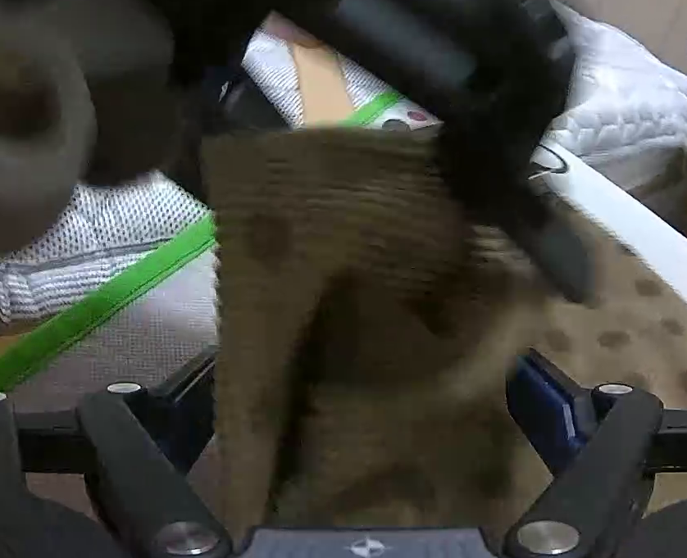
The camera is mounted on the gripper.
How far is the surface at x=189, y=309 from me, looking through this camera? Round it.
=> 21 cm.
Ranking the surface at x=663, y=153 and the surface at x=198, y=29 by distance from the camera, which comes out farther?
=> The surface at x=663, y=153.
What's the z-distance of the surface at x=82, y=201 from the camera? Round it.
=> 25 cm.
